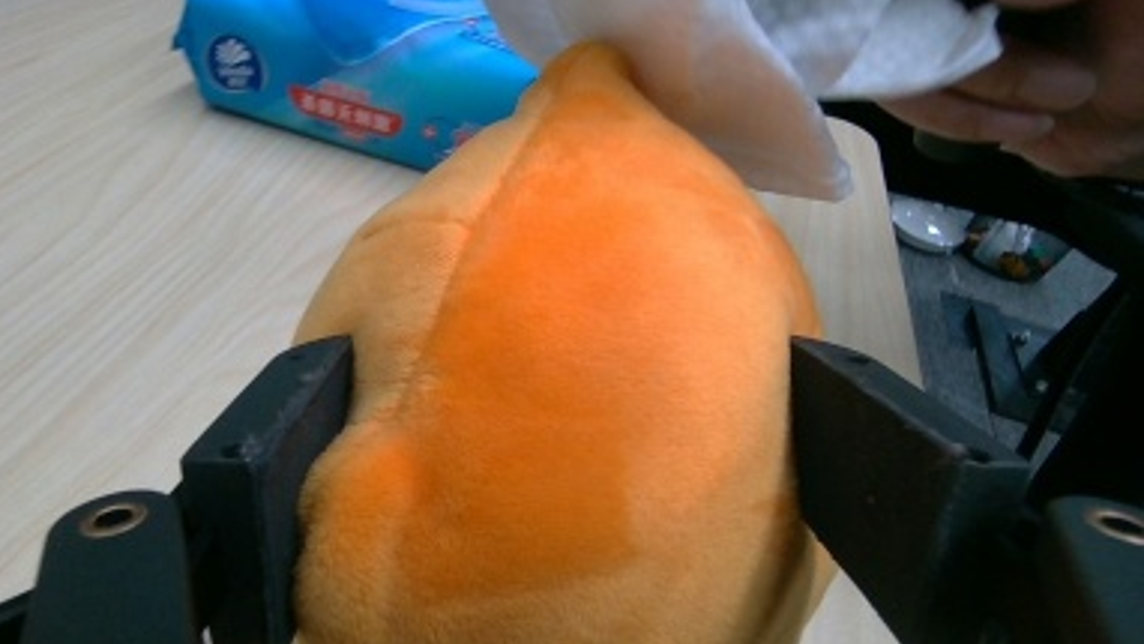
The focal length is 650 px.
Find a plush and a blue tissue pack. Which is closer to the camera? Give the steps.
Plush: pixel (564, 546), depth ≈ 6.8 cm
Blue tissue pack: pixel (360, 58), depth ≈ 29.5 cm
Comparison: 6.8 < 29.5
Closer: plush
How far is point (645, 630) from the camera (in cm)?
6.7
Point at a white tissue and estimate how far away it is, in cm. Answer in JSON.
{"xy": [744, 46], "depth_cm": 10.6}
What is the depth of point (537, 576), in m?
0.068
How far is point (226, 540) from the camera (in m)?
0.066
